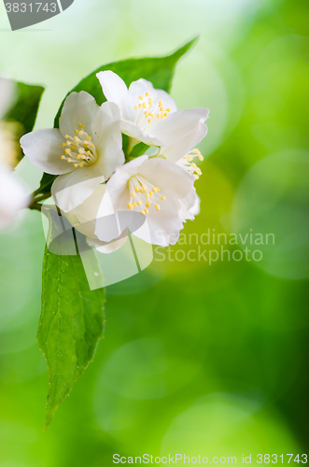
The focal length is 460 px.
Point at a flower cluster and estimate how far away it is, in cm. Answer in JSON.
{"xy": [118, 170], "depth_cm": 11.7}
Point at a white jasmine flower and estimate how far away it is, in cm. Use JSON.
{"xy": [77, 148], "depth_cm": 12.9}
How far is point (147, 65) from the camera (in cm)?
14.7
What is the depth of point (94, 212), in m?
0.124
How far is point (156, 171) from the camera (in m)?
0.124
